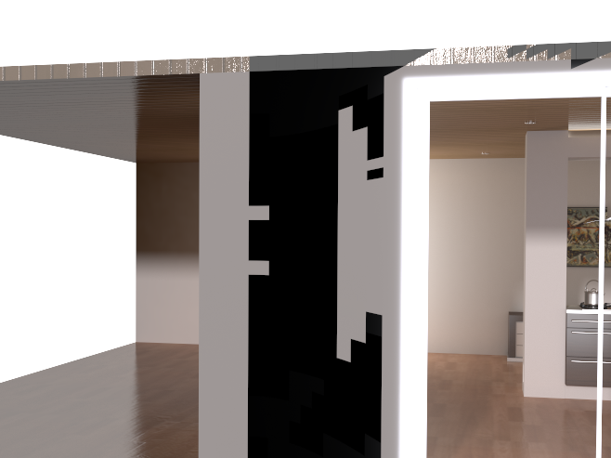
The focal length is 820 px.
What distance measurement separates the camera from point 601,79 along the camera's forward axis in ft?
16.2

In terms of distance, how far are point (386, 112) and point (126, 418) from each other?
3.79 meters

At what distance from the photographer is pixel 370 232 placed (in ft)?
17.2

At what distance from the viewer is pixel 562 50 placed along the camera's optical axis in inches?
196

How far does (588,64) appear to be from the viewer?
4955 mm

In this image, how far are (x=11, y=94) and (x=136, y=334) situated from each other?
661 centimetres

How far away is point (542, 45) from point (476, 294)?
22.0 feet

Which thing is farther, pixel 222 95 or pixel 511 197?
pixel 511 197

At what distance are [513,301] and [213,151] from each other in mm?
6889

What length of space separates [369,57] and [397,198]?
0.91 meters

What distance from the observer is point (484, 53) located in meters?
5.09

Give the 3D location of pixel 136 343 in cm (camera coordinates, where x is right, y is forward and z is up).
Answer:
(-252, 1228, -171)

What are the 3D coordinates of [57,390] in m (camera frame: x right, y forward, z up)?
(-2.59, 8.54, -1.68)

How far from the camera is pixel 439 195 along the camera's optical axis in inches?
451

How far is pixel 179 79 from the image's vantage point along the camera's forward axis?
571 centimetres

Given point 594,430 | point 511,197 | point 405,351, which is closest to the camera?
point 405,351

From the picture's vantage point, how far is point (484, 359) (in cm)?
1090

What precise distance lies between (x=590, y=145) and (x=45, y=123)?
17.6 feet

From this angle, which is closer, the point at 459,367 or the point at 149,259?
the point at 459,367

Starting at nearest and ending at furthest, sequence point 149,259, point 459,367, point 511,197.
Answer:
point 459,367 → point 511,197 → point 149,259

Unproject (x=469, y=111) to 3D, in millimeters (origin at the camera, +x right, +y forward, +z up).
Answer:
(1408, 7101, 1004)

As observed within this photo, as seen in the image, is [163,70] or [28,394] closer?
[163,70]

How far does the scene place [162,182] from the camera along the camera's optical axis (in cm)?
1235
